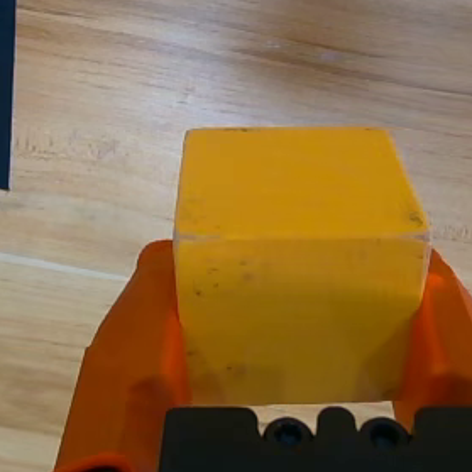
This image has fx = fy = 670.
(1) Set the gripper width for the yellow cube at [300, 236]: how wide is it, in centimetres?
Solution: I'd say 4.4 cm.
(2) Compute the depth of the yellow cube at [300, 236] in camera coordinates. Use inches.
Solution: About 4.3 in from the camera.
